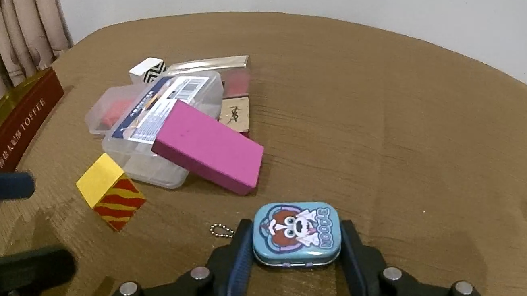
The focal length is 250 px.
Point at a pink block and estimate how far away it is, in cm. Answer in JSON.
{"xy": [209, 146], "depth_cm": 12.5}
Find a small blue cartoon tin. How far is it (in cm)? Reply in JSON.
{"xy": [298, 237], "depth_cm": 10.1}
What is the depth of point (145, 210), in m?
0.130
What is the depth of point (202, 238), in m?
0.121
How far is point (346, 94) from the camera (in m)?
0.206
